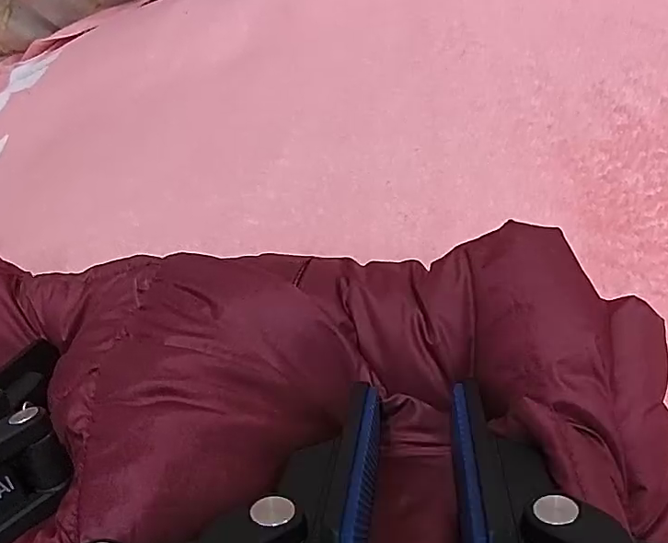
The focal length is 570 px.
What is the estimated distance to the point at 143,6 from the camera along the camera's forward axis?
538 millimetres

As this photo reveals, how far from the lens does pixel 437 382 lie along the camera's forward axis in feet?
0.417

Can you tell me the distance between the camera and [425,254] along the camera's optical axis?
17.7 cm

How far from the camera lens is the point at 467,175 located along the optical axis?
0.195 m

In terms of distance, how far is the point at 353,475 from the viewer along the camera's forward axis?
90mm

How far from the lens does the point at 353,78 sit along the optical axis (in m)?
0.270

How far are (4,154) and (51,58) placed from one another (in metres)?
0.158

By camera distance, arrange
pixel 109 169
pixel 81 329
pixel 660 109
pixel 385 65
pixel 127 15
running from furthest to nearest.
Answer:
pixel 127 15 > pixel 109 169 > pixel 385 65 > pixel 660 109 > pixel 81 329

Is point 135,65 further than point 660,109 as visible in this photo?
Yes

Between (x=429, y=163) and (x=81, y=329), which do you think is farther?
(x=429, y=163)

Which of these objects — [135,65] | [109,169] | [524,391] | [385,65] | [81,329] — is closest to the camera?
[524,391]

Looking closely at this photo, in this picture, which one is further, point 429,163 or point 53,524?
point 429,163

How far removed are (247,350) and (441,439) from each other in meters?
0.048

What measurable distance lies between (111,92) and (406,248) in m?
0.325

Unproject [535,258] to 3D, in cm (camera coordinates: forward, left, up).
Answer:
(11.9, -4.4, 0.3)

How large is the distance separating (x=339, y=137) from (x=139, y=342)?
0.466 feet

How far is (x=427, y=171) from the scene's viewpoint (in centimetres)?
20.5

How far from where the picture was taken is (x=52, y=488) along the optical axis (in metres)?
0.106

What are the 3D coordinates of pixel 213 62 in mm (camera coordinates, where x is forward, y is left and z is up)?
(359, 84, 138)

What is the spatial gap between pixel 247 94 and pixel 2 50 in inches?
19.72

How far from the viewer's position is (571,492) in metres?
0.082

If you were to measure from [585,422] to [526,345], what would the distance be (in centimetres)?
2.0

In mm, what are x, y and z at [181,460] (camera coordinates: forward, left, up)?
(108, 32, -38)
